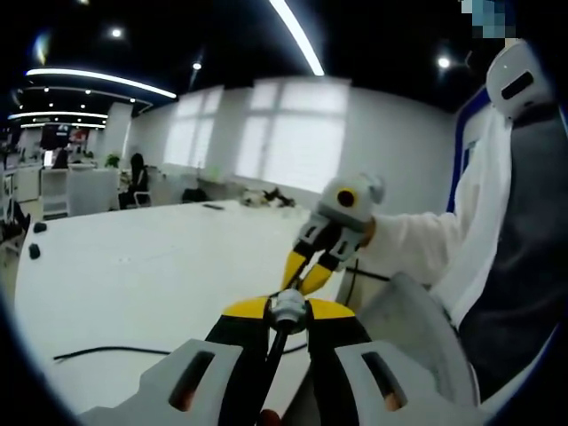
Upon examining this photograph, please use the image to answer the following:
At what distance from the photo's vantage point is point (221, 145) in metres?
2.877

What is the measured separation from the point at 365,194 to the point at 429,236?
0.175 m

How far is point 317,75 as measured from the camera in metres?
2.224

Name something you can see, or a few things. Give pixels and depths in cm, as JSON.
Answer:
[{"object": "gland", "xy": [287, 307], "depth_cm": 9.5}]

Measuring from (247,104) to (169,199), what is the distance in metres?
1.912

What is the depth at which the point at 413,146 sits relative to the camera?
192.5cm

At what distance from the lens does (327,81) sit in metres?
2.194

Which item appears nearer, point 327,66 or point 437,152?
point 437,152

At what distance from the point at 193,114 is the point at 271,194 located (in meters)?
2.755

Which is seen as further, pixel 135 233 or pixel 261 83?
pixel 261 83

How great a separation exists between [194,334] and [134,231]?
62.0 centimetres

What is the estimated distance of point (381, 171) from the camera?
2.131 meters

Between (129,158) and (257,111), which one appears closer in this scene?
(257,111)

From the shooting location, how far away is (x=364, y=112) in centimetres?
209.7

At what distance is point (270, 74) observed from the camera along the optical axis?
2.451m

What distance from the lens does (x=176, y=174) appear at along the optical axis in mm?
3333

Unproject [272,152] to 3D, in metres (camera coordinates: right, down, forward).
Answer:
(-0.193, -0.897, 2.598)

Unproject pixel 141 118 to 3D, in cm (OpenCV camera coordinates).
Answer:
(-427.3, -283.7, 376.3)
